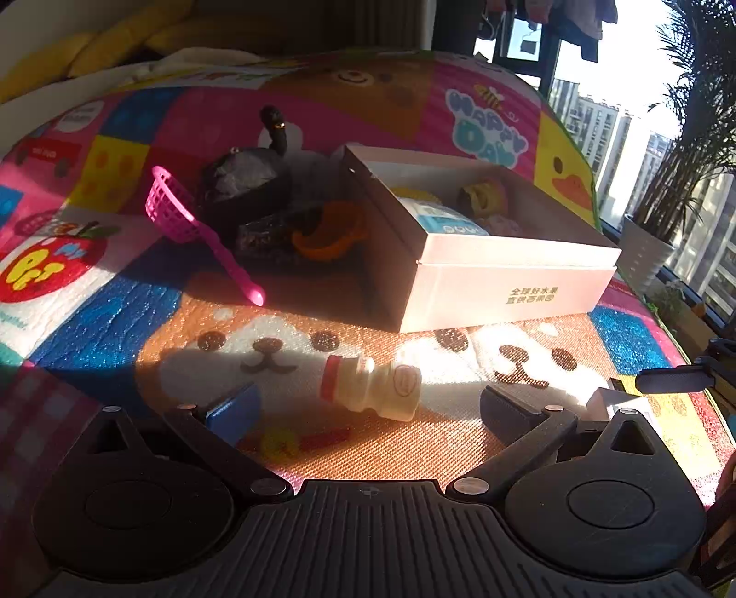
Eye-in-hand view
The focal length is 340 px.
### Is the separation between the spot @ (329,232) and the camera under 10 cm? Yes or no?
no

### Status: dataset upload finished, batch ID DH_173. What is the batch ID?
DH_173

### Which one is deeper in the image, the surface at (592,229) or the white cardboard box @ (506,281)?
the surface at (592,229)

### Tell me the distance from the viewpoint to the surface at (170,324). Give it in cm.
18.1 cm

### I'm trying to figure out how much farther back the pink scoop @ (198,226) is than the small yogurt bottle @ (375,384). Any idea? Give it in cm.
7.8 cm

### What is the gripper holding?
The gripper isn't holding anything.

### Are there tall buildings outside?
Yes, there are

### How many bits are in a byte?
Eight bits

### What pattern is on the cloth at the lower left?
A checked pattern

